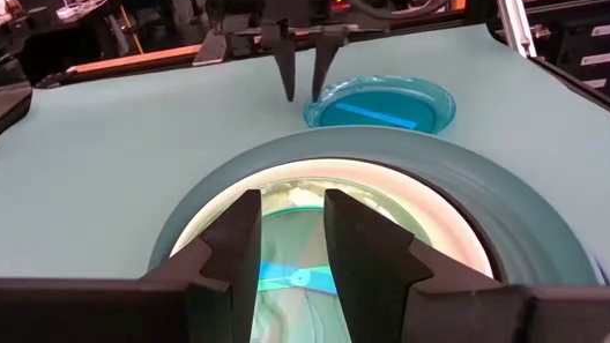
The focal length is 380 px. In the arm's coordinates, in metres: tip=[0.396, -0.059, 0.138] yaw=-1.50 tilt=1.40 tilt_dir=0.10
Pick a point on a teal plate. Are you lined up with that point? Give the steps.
Teal plate: at (544, 256)
Where the gripper would land, going straight down: below the picture
Gap right in the picture ≈ 0.140 m
Gap up in the picture ≈ 0.069 m
Picture right, in the arm's axes = (cos(yaw), sin(yaw)) = (cos(-1.50), sin(-1.50)) = (0.071, -0.997)
Picture up, in the arm's axes = (-sin(yaw), cos(yaw)) = (0.997, 0.071)
Move = gap right × picture right + gap up × picture up = 0.140 × (0.071, -0.997) + 0.069 × (0.997, 0.071) = (0.079, -0.135) m
New position = tip + move = (0.396, -0.059) + (0.079, -0.135) = (0.475, -0.194) m
Distance to move = √(0.079² + (-0.135)²) = 0.156 m
Lined up (within 0.02 m)? 0.156 ≥ 0.02, so no
